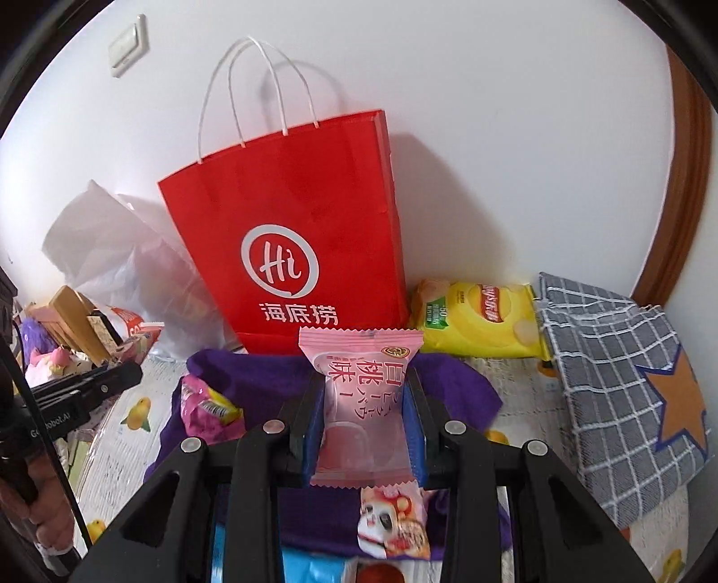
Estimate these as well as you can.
nearer the camera? the spot at pixel (378, 457) or the spot at pixel (330, 198)
Reply in plain English.
The spot at pixel (378, 457), it seems.
Of the spot at pixel (323, 521) and the spot at pixel (244, 365), which sits deeper in the scene? Reply in plain English.
The spot at pixel (244, 365) is more distant.
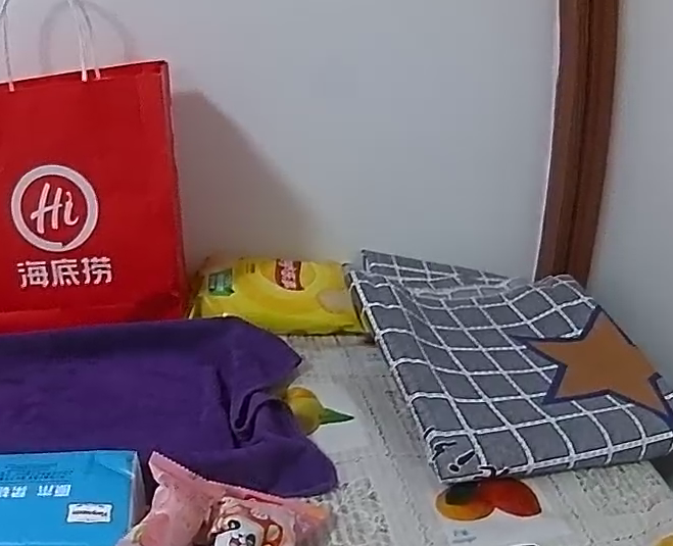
nearer the camera? the spot at pixel (57, 20) or the spot at pixel (362, 448)
Reply in plain English.
The spot at pixel (362, 448), it seems.
Of the spot at pixel (243, 475) and the spot at pixel (624, 145), which sits deeper in the scene? Reply in plain English.
The spot at pixel (624, 145) is more distant.
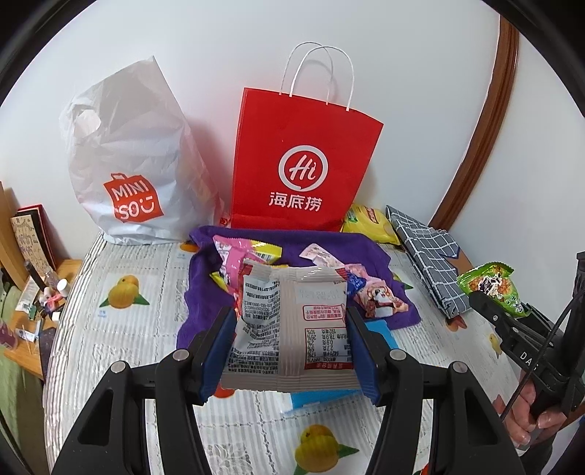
nearer the camera? the spot at pixel (117, 182) or the spot at pixel (399, 326)
Reply in plain English.
The spot at pixel (117, 182), it seems.
Of the spot at pixel (316, 87) and the spot at pixel (283, 276), which sits deeper in the scene? Reply in plain English.
The spot at pixel (316, 87) is more distant.
